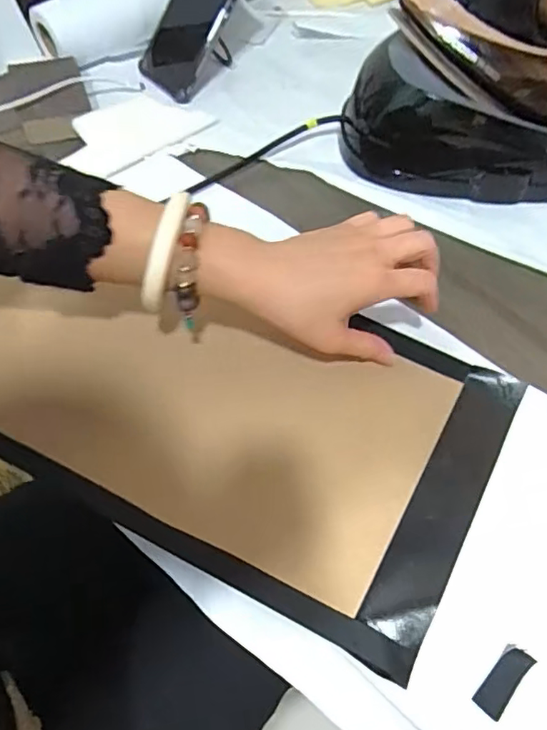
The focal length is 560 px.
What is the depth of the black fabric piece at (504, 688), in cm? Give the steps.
Opposite edges: (524, 650), (484, 713)
Actual size ≈ 4.8 cm
Size in pixels = sqrt((524 - 484)^2 + (713 - 650)^2) = 75 px
Distance from the camera = focal length * actual size / size in pixels = 560 * 4.8 / 75 = 35.8 cm
